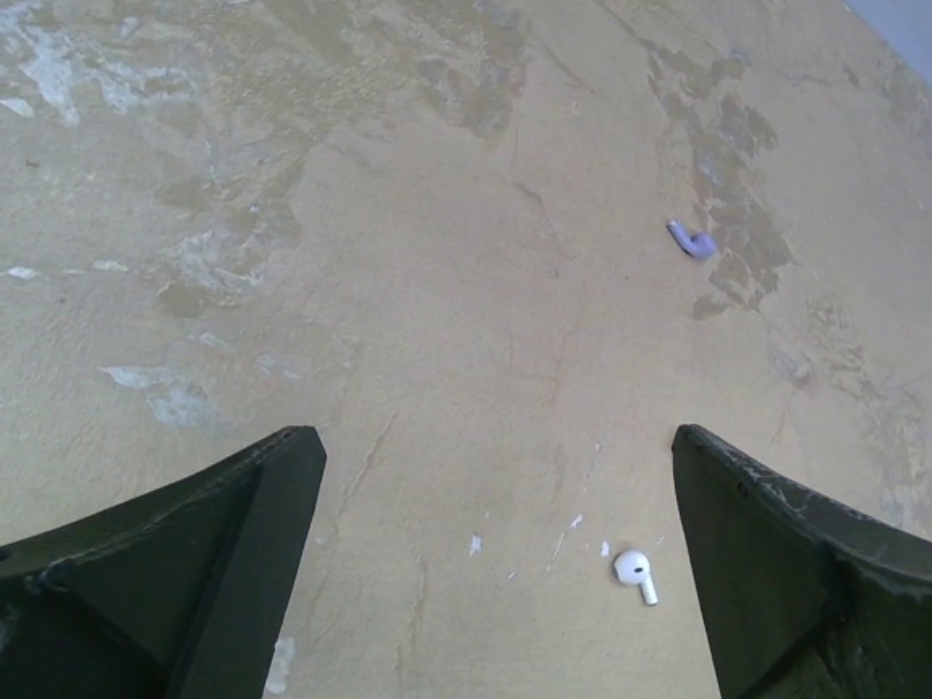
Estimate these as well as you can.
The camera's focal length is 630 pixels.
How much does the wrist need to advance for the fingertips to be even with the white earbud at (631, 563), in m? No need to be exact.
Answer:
About 0.04 metres.
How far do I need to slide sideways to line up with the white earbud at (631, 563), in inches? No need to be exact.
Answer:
2 inches to the right, more or less.
